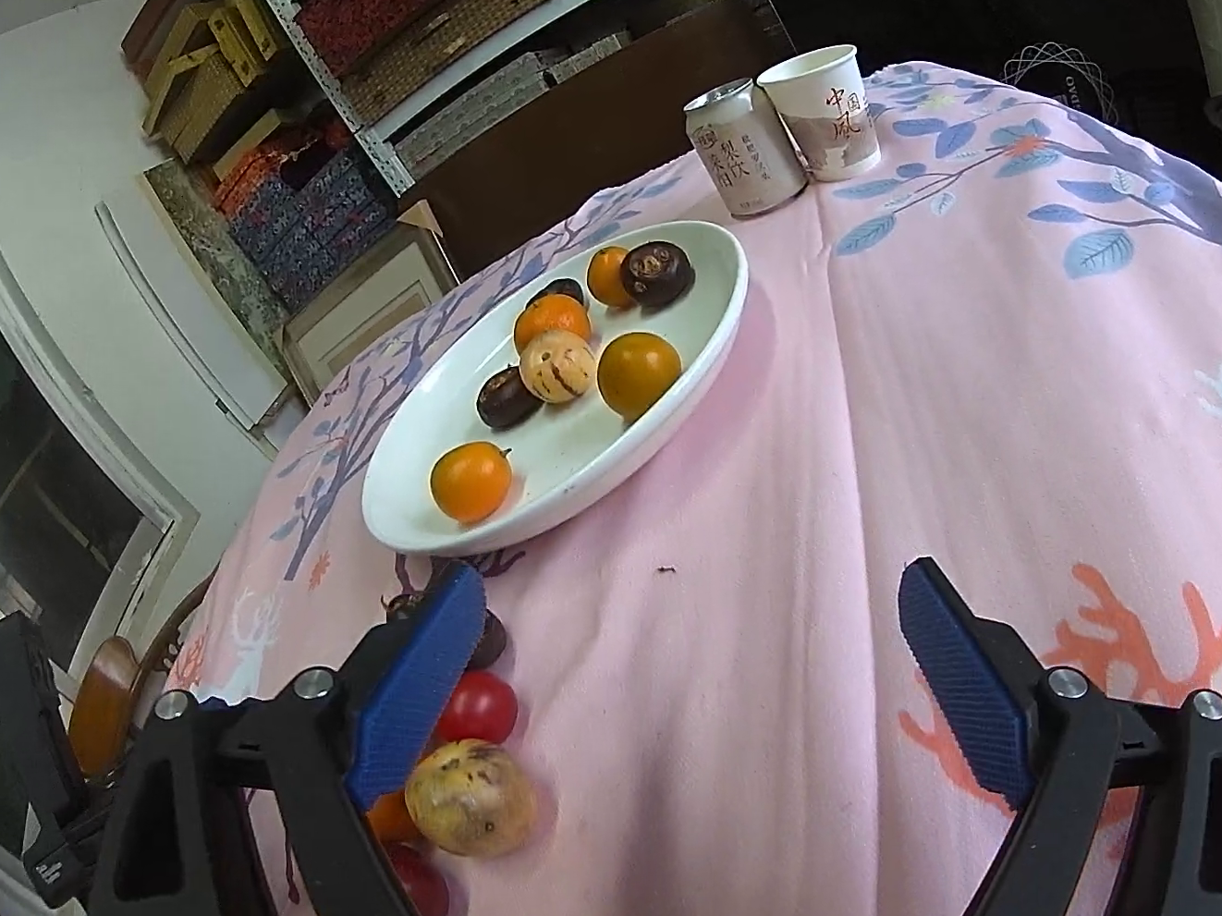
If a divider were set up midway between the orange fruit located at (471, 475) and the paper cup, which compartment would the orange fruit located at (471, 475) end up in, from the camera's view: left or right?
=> Left.
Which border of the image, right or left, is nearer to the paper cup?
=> Right.
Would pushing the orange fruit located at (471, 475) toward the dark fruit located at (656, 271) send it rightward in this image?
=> Yes.
